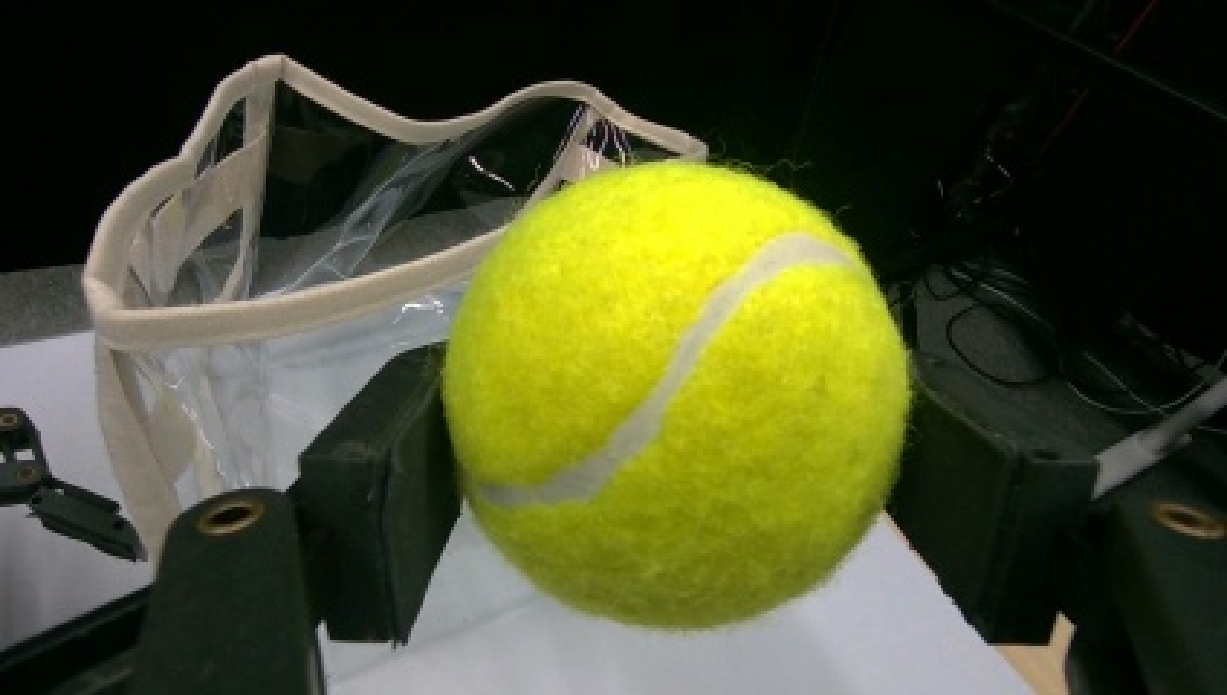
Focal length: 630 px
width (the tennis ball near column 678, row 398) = 2.3in.
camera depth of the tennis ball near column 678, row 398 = 2.6in.
